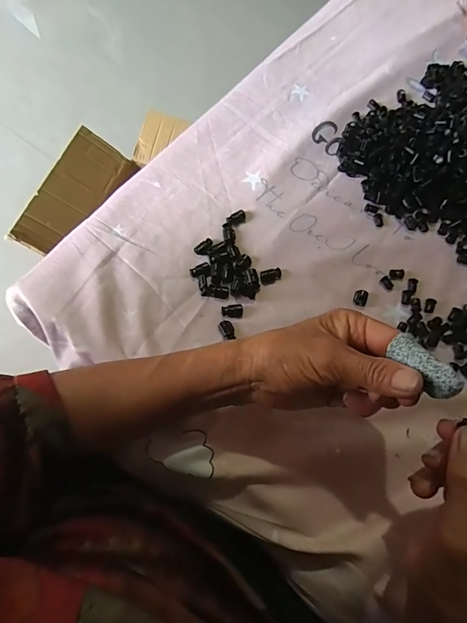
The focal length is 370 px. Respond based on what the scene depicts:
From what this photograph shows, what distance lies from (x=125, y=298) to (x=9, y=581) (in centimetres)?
23.4

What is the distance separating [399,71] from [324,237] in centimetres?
28.2

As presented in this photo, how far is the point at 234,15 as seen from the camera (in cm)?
200.9

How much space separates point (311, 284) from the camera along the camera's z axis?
37.7 cm

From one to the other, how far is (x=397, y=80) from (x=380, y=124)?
0.318 feet

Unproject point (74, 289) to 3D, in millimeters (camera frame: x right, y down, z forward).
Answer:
(-158, -22, 362)

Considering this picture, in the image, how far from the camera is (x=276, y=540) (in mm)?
303

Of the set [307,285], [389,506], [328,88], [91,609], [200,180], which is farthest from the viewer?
[328,88]

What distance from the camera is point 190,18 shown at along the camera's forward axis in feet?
6.43

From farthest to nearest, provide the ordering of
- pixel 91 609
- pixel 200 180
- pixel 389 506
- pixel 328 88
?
pixel 328 88 → pixel 200 180 → pixel 389 506 → pixel 91 609

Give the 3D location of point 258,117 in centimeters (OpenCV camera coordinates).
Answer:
(3.1, -24.0, 45.4)

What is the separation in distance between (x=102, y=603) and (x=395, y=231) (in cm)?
40.5

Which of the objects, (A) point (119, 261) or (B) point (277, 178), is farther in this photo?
(B) point (277, 178)

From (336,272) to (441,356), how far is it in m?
0.13

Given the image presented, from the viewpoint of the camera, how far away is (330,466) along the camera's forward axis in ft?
1.04

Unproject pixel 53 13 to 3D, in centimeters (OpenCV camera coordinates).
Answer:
(-79.7, -131.8, 162.1)

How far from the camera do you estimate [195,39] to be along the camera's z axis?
6.670 ft

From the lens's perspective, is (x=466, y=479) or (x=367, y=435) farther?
(x=367, y=435)

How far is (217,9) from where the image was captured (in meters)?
1.97

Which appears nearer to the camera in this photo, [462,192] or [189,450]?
[189,450]

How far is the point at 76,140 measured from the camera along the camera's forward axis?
741mm

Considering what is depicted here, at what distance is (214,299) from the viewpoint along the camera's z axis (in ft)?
1.20

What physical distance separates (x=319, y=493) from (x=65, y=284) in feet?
1.00
